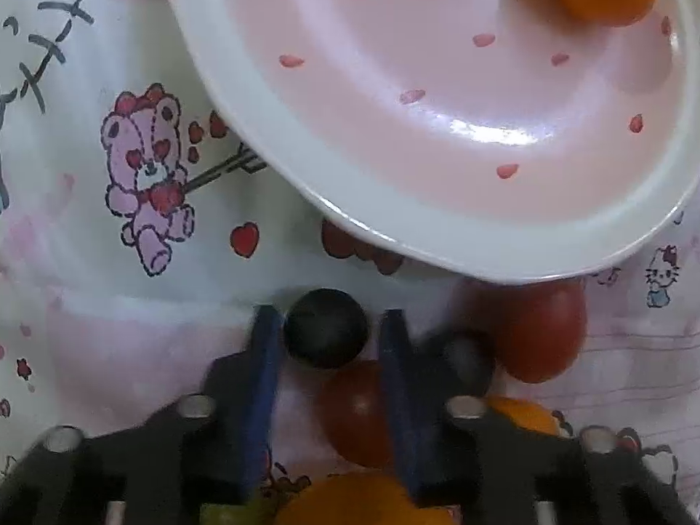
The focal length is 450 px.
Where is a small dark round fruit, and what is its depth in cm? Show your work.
Position in the image: (326, 328)
Edges: (290, 311), (363, 347)
Size in the image = sqrt((363 - 290)**2 + (347 - 311)**2) = 81 px
Actual size ~ 2.2 cm
Depth = focal length * actual size / size in the image = 450 * 2.2 / 81 = 12.2 cm
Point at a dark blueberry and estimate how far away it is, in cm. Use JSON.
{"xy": [468, 351], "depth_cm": 12.5}
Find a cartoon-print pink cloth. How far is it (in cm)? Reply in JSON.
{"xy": [68, 233], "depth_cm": 11.1}
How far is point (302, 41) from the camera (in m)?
0.12
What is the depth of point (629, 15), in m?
0.12
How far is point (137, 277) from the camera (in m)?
0.12
